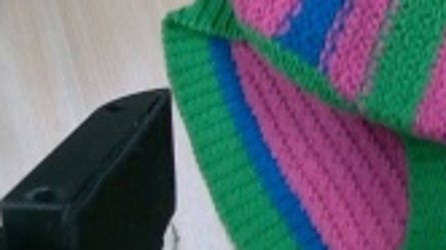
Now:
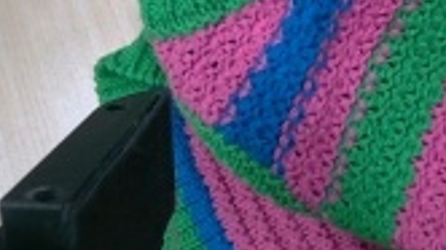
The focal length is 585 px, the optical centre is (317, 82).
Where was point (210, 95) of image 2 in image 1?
[269, 15]
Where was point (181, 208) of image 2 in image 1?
[233, 133]
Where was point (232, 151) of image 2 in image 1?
[286, 55]
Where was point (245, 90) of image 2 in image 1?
[297, 9]
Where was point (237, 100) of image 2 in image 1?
[291, 17]
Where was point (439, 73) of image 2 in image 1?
out of view
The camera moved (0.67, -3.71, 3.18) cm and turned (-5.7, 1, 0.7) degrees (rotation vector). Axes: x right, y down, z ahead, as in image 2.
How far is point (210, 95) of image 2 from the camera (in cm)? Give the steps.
Match in image 1: (269, 15)
Lens distortion: small
Without the rotation = (269, 15) rotated by (5.7, -1, -0.7) degrees = (257, -44)
Parallax in y = -44 - 95 = -139 px
Pixels from centre = -44 - 82 = -126 px
Depth = (focal length × move down - pixels from centre × move ahead) / parallax = (585 × (-3.71) - (-126) × 3.18) / (-139) = (-2170.35 - (-400.68)) / (-139) = -1769.67 / (-139) = 12.7 cm
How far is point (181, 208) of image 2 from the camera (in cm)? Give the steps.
Match in image 1: (233, 133)
Lens distortion: small
Without the rotation = (233, 133) rotated by (5.7, -1, -0.7) degrees = (223, 76)
Parallax in y = 76 - 208 = -132 px
Pixels from centre = 76 - 82 = -6 px
Depth = (focal length × move down - pixels from centre × move ahead) / parallax = (585 × (-3.71) - (-6) × 3.18) / (-132) = (-2170.35 - (-19.08)) / (-132) = -2151.27 / (-132) = 16.3 cm
